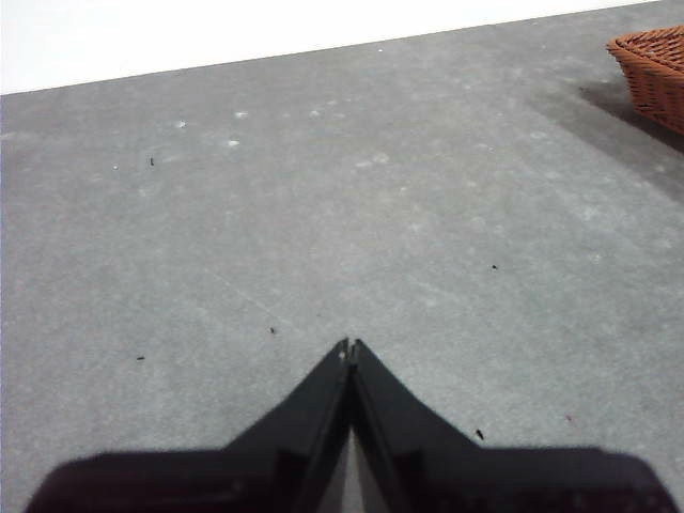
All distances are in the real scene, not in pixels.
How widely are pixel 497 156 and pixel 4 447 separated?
399 mm

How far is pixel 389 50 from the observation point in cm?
69.7

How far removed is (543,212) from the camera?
0.360 m

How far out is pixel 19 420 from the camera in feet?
0.790

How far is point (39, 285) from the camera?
1.062ft

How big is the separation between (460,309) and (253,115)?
0.357m

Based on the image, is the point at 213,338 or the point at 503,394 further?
the point at 213,338

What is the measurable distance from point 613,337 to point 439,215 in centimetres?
14.6

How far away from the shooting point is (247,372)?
0.257 meters

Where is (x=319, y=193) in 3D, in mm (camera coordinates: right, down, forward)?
(-26, -52, 399)

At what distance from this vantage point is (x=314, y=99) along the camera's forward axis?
1.857 ft

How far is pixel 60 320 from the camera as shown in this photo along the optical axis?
0.296 meters

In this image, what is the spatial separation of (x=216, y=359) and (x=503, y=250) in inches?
7.74

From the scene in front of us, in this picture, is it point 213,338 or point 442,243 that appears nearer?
point 213,338

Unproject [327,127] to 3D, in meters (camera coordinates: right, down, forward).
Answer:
(-0.023, -0.135, 0.503)

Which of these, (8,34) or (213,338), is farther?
(8,34)

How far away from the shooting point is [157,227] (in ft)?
1.222
